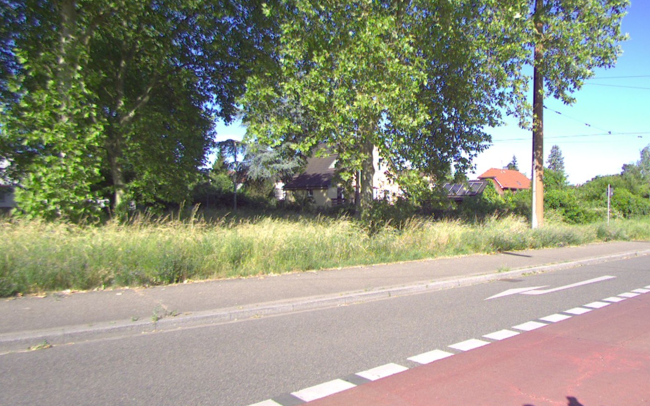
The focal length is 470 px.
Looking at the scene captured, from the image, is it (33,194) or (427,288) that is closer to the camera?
(427,288)

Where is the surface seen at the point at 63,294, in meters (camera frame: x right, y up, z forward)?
(-4.01, -1.36, 7.50)

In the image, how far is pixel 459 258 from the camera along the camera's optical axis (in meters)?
12.3

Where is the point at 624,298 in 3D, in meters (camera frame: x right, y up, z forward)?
(5.12, -1.57, 7.56)

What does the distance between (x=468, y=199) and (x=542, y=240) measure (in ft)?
67.5

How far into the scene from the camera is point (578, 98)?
1461 centimetres

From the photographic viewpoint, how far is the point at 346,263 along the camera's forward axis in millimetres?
10851

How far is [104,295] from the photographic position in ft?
24.8

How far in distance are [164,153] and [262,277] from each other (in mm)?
13286

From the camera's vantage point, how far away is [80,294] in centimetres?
755

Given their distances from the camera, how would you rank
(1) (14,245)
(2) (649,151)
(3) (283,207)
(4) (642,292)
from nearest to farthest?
(4) (642,292) → (1) (14,245) → (3) (283,207) → (2) (649,151)

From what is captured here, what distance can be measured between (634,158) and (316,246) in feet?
245

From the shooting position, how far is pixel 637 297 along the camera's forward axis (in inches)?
301

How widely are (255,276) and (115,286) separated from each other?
8.08 ft

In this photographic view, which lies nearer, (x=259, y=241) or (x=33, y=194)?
(x=259, y=241)

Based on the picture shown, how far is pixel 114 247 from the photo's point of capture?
8.94 metres

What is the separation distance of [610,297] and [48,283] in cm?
934

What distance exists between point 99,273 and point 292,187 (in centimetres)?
3862

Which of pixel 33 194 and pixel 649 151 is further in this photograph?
pixel 649 151

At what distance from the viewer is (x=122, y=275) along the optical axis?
826 centimetres

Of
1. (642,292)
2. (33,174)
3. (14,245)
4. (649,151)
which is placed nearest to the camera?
(642,292)

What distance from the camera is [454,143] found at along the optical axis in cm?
1748

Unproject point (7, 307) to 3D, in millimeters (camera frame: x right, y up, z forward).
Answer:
(-4345, -1388, 6741)
